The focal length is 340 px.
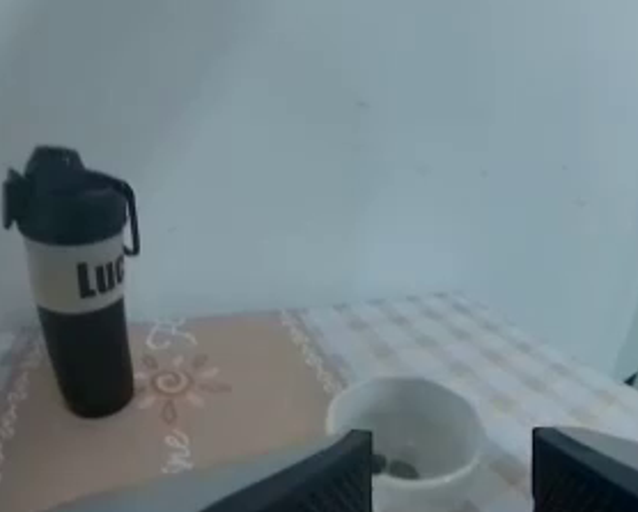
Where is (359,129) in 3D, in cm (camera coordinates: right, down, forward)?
(5.5, -19.9, 53.7)

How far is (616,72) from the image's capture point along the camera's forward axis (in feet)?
2.15

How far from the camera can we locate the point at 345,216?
0.57 meters

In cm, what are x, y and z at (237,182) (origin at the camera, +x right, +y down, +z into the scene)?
(-11.6, -10.2, 51.2)

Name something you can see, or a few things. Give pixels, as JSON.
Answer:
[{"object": "round glossy white cup", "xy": [418, 490]}, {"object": "tall black cylindrical flask", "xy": [81, 283]}]

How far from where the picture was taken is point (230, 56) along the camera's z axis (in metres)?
0.46

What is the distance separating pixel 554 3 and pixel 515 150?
36.8 cm

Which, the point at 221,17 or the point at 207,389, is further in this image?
the point at 221,17

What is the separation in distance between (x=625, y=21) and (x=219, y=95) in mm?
1071

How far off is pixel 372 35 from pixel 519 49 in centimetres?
33.2

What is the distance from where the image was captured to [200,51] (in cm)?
44.9

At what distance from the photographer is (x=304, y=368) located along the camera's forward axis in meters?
0.41

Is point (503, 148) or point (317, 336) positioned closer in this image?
point (317, 336)

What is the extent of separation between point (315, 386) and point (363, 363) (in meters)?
0.07

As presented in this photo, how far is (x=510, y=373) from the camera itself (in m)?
0.39

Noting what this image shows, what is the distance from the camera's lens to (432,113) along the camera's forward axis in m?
0.56

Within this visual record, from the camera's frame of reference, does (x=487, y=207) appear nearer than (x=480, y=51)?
No

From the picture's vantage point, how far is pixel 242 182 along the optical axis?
0.51 m
